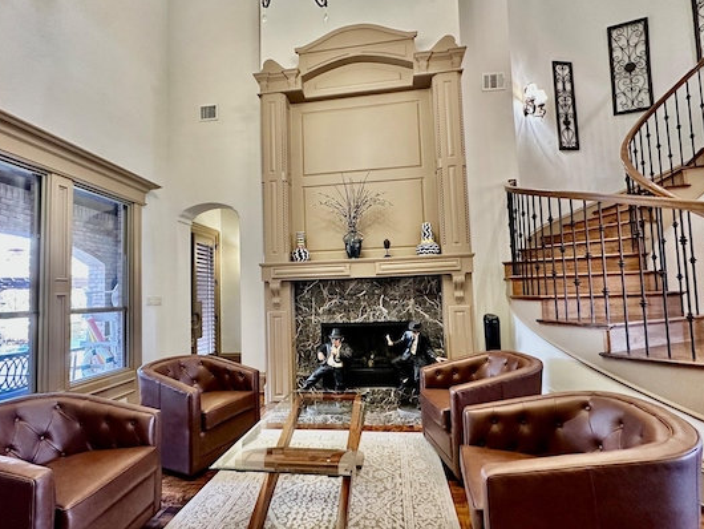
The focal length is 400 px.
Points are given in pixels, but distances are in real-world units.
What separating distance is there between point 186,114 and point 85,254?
2509 millimetres

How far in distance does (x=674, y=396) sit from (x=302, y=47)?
5.25 metres

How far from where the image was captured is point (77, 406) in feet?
7.40

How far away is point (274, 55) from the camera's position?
5339 millimetres

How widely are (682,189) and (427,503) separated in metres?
4.07

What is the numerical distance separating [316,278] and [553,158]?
355 centimetres

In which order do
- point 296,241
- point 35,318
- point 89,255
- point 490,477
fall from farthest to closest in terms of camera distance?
point 296,241 → point 89,255 → point 35,318 → point 490,477

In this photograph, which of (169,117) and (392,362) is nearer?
(392,362)

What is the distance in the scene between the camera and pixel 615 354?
2.80m

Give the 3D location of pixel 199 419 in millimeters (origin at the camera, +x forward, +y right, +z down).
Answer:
(2765, -1081, 1099)

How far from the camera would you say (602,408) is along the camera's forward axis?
1.92 m

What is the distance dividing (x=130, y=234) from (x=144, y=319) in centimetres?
106

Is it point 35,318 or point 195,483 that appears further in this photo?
point 35,318

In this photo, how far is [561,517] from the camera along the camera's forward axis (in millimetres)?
1386

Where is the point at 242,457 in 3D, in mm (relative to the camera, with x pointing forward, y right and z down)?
(2068, -582, 1025)

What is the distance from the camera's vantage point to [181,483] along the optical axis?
2.70 metres

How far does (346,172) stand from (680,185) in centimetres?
358

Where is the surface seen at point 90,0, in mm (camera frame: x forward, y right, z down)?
(4197, -2762, -2780)

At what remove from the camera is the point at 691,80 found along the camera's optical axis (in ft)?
16.4

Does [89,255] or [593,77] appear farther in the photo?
[593,77]

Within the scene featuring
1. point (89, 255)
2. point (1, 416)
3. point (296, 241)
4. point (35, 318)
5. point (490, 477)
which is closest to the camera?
point (490, 477)

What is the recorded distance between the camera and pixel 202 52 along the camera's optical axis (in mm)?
5607

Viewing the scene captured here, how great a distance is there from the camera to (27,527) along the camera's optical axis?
4.69 feet
